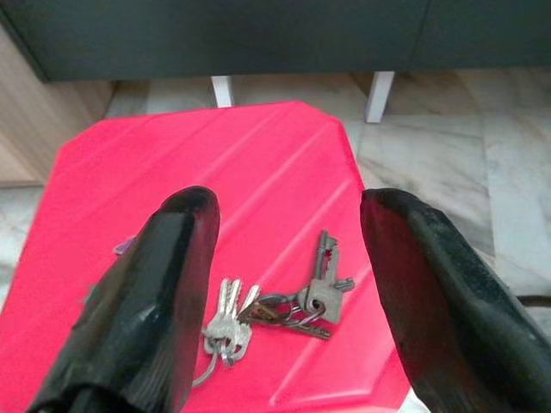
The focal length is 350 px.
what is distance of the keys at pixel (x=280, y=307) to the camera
20.6 centimeters.
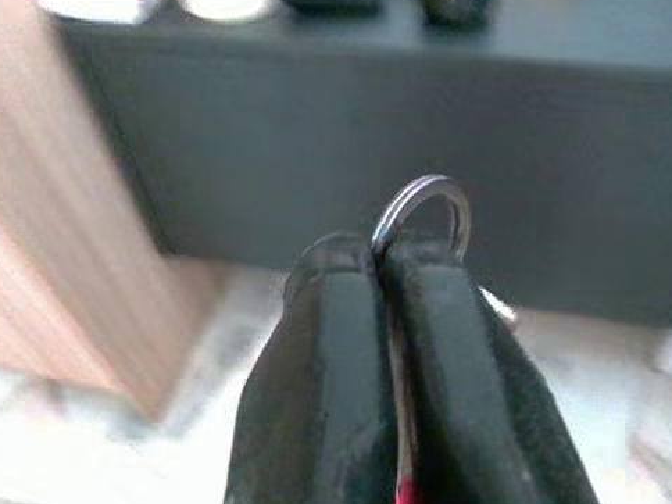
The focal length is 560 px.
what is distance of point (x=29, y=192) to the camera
57.2 centimeters.
